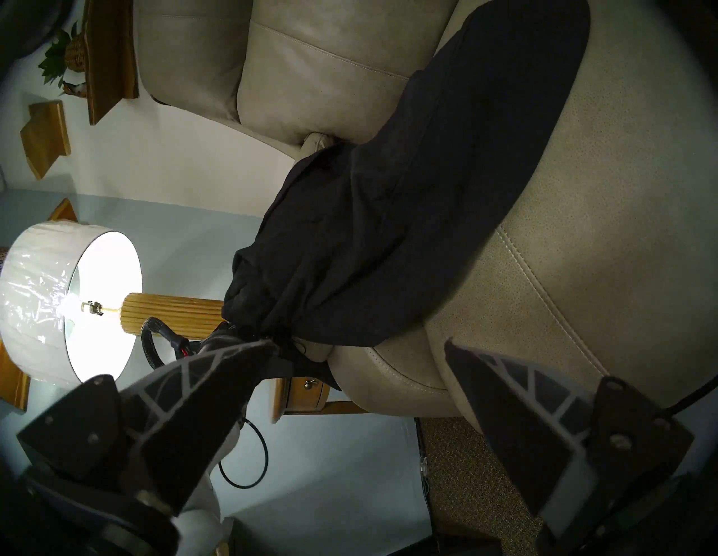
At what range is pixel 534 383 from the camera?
7.0 cm

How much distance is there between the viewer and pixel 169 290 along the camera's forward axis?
3.711 ft

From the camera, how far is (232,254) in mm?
1339

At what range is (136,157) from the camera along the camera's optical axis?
1.139 m

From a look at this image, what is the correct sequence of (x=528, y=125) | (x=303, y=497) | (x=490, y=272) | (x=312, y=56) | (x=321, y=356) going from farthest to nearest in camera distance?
(x=303, y=497), (x=312, y=56), (x=321, y=356), (x=490, y=272), (x=528, y=125)

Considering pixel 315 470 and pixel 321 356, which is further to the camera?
pixel 315 470

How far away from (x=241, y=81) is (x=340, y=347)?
58.9 cm

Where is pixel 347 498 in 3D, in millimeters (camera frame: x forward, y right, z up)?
(892, -30, -826)

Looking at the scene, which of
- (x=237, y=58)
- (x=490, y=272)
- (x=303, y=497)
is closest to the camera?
(x=490, y=272)

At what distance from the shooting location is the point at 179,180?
4.202 feet

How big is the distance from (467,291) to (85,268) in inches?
35.98

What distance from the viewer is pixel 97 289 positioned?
68.9 cm

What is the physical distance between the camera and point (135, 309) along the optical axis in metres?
0.667

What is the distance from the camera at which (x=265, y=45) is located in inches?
17.89

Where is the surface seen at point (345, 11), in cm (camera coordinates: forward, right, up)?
(36.6, -1.5, 41.3)

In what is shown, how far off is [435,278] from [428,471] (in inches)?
43.57

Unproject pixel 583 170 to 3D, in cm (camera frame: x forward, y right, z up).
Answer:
(15.3, 14.8, 6.6)

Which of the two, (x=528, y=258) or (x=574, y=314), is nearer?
(x=574, y=314)

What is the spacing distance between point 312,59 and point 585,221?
19.38 inches

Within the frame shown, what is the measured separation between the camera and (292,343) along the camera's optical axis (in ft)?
1.111

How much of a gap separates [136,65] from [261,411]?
4.665ft

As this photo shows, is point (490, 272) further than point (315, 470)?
No

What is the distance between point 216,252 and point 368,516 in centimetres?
131.2
